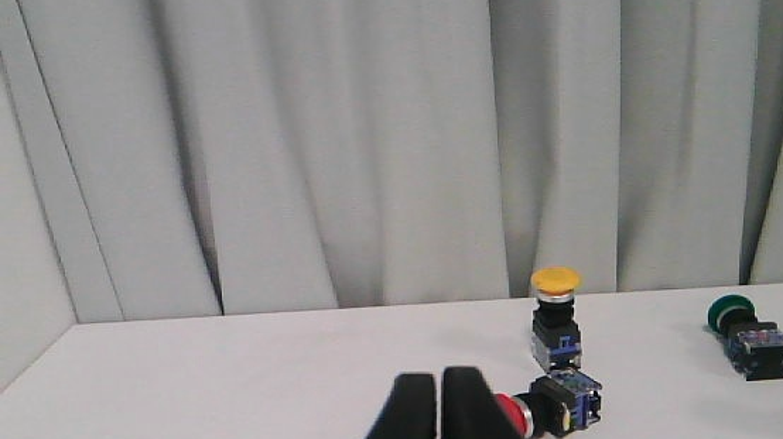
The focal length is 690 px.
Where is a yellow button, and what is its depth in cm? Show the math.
Position in the image: (551, 280)
Edges: (532, 280), (580, 280)
Size in the image = 580 - 532 = 48 px
Actual size ≈ 3.6 cm
Depth = focal length · actual size / size in the image = 690 · 3.6 / 48 = 51.8 cm
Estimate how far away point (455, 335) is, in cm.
61.4
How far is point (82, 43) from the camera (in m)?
0.588
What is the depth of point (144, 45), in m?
0.603
